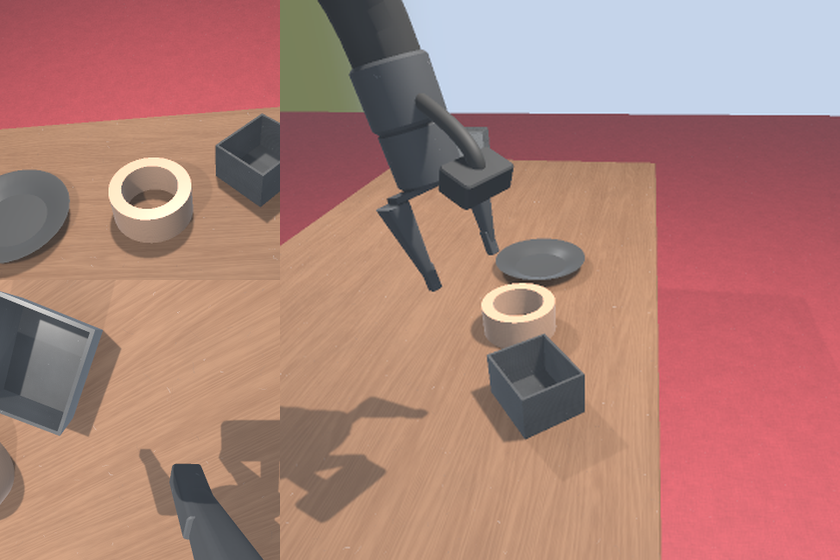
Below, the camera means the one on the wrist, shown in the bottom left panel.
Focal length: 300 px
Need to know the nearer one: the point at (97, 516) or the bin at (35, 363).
the bin at (35, 363)
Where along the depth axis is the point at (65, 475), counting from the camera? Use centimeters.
34.3 cm
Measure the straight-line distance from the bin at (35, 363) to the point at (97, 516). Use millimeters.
194 mm
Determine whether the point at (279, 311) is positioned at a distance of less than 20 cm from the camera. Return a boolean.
false
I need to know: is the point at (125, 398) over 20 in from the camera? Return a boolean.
false
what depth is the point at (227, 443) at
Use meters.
0.335 m
